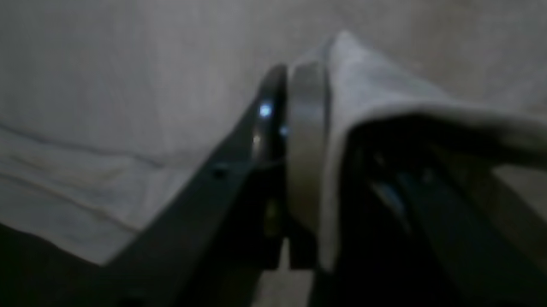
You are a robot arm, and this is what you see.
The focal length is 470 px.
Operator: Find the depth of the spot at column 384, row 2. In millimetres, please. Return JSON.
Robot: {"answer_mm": 184}
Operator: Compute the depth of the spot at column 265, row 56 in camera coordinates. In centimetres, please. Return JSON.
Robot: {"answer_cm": 22.4}
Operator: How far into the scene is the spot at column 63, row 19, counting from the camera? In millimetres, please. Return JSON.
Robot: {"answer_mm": 329}
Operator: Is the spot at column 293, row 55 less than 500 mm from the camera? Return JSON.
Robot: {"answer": true}
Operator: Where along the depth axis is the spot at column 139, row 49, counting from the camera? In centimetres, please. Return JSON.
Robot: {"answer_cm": 28.1}
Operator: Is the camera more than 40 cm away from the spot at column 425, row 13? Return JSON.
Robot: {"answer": false}
